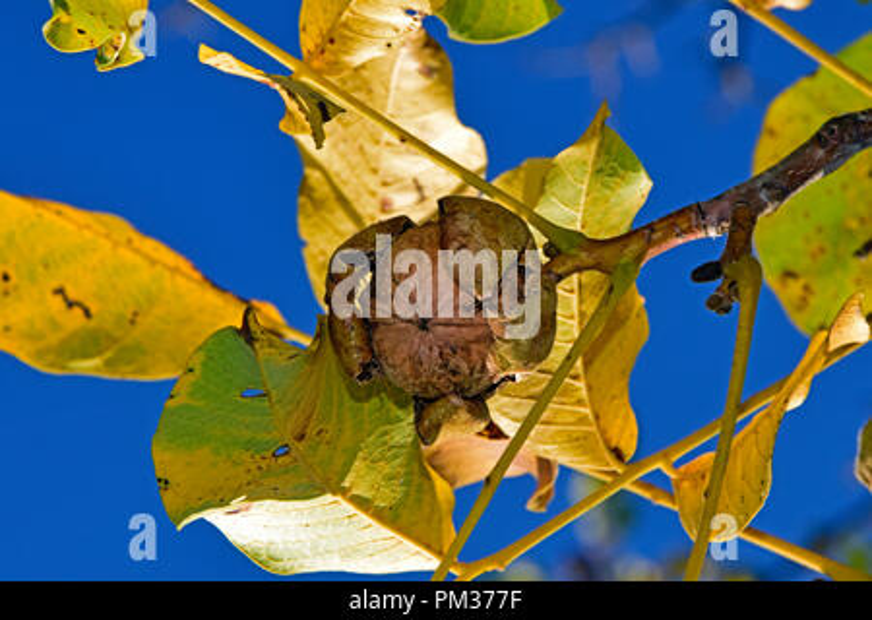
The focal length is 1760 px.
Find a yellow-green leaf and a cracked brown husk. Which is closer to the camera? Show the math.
Yellow-green leaf: at (609, 363), depth ≈ 40.8 cm
Cracked brown husk: at (435, 338), depth ≈ 36.4 cm
Compare the depths: 36.4 < 40.8
Answer: cracked brown husk
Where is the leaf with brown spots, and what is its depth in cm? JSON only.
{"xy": [297, 462], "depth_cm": 37.0}
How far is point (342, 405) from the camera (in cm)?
37.5
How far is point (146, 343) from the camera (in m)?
0.425
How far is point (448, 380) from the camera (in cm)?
36.9
